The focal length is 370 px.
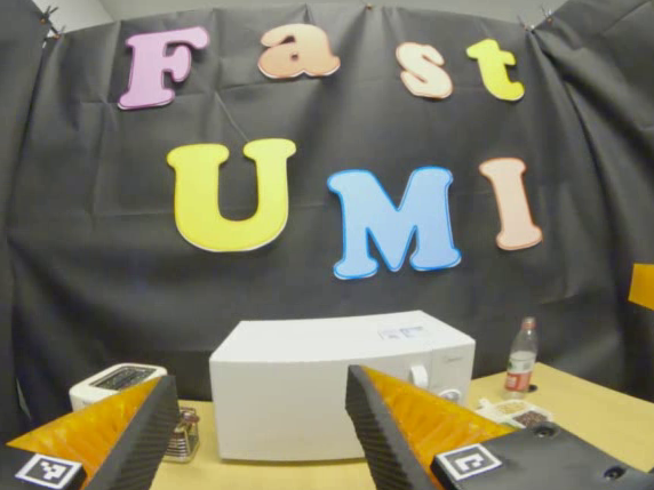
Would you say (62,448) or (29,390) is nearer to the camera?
(62,448)

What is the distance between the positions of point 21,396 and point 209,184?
95.2 centimetres

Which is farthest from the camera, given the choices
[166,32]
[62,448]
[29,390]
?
[166,32]

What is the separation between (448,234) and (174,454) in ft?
2.96

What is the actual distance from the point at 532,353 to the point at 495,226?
17.97 inches

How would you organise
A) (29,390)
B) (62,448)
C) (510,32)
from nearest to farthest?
(62,448)
(29,390)
(510,32)

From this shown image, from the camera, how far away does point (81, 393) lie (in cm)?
48.4

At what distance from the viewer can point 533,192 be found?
1065 millimetres

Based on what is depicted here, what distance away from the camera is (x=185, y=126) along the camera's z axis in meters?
0.93

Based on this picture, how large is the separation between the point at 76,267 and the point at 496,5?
2916 millimetres

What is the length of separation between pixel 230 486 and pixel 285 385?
0.24 m

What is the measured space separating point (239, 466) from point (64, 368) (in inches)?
24.13

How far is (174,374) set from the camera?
0.84 m

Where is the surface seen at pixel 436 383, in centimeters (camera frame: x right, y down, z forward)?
(19.2, 26.2, 55.7)

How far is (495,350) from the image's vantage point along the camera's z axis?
973 mm

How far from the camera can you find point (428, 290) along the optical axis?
98.5 centimetres

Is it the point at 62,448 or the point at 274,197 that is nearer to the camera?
the point at 62,448

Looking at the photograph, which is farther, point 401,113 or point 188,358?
point 401,113

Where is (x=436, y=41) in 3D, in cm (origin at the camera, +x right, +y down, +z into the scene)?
(44.5, -81.3, 110.8)

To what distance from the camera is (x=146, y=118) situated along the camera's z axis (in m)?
0.91

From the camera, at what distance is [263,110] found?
0.98 meters

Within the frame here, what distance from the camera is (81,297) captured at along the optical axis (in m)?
0.80

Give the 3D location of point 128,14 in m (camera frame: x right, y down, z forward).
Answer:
(-1.414, -1.992, 1.935)
